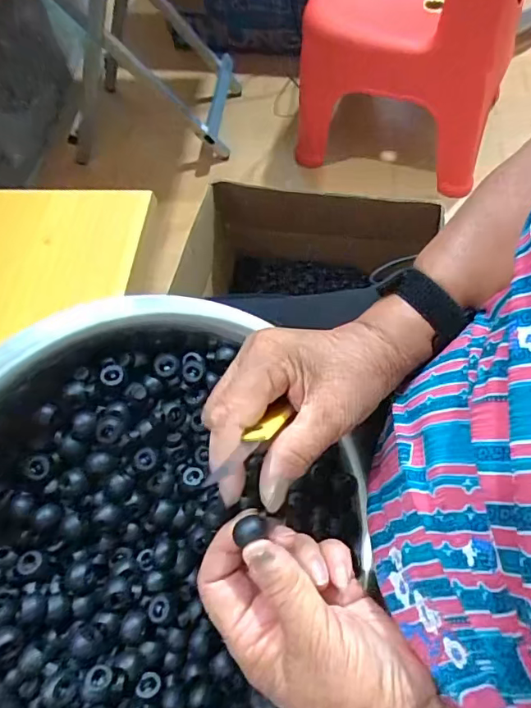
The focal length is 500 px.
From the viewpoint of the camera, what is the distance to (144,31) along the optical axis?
133.1 centimetres

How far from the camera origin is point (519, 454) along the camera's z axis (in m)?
0.18

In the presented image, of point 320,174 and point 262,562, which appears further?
point 320,174

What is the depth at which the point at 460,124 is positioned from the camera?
1020 mm

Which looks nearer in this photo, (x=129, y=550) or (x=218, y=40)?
(x=129, y=550)

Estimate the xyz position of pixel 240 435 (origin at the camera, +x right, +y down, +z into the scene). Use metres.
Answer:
(-0.009, 0.041, 0.267)

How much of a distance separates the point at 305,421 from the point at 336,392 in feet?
0.08

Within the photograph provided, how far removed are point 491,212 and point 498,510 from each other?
0.19 meters

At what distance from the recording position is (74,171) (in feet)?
4.37

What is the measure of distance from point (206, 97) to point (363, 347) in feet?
3.86

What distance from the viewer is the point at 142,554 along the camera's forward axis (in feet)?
1.17

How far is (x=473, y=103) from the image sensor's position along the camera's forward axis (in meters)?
0.99

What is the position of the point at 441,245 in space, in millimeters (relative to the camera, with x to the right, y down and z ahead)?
(117, -71, 310)

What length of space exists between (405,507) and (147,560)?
18.4 centimetres

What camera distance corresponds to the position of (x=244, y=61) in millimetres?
1288

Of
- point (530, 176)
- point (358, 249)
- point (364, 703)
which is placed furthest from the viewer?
point (358, 249)

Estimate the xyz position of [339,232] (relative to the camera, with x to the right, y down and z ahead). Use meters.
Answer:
(0.131, -0.204, 0.818)

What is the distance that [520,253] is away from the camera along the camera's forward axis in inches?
8.52

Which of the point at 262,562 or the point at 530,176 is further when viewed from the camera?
the point at 530,176

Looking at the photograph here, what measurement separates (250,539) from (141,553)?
0.413ft

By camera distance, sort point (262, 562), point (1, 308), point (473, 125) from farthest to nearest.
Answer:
1. point (473, 125)
2. point (1, 308)
3. point (262, 562)

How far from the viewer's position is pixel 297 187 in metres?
1.14

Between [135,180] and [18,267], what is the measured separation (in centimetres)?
93.5
